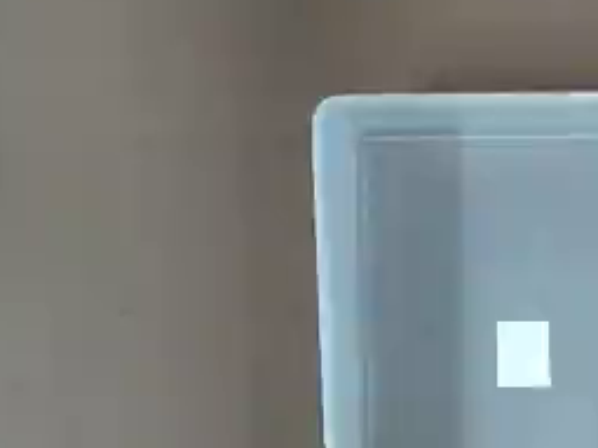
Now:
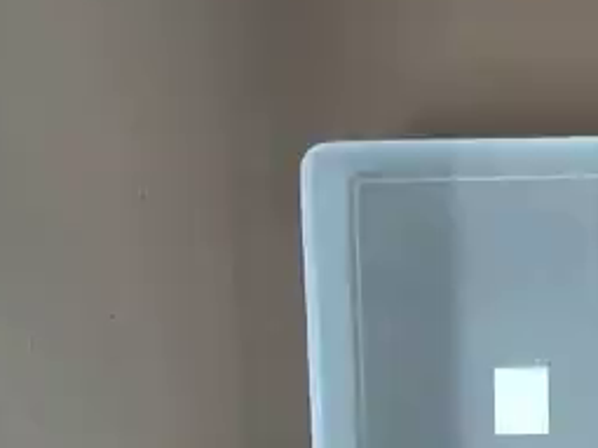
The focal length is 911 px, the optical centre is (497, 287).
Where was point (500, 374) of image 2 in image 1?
[503, 328]
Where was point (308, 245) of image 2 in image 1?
[319, 198]
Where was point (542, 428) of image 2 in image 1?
[544, 381]
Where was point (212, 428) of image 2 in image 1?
[224, 379]
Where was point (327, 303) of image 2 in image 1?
[336, 256]
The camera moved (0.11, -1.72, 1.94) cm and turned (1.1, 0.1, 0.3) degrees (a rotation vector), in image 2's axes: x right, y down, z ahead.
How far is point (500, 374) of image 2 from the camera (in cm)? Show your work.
Match in image 1: (503, 328)
Lens distortion: small
With the camera's turn undone = (503, 328) rotated by (-1.1, -0.1, -0.3) degrees = (502, 346)
Parallax in y = 346 - 374 = -28 px
Pixels from centre = 346 - 287 = 59 px
Depth = (focal length · move down - pixels from centre · move ahead) / parallax = (911 · (-1.72) - 59 · 1.94) / (-28) = (-1566.92 - 114.46) / (-28) = -1681.38 / (-28) = 60.0 cm
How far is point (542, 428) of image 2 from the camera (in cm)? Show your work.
Match in image 1: (544, 381)
Lens distortion: small
With the camera's turn undone = (544, 381) rotated by (-1.1, -0.1, -0.3) degrees = (543, 398)
Parallax in y = 398 - 428 = -30 px
Pixels from centre = 398 - 287 = 111 px
Depth = (focal length · move down - pixels from centre · move ahead) / parallax = (911 · (-1.72) - 111 · 1.94) / (-30) = (-1566.92 - 215.34) / (-30) = -1782.26 / (-30) = 59.4 cm
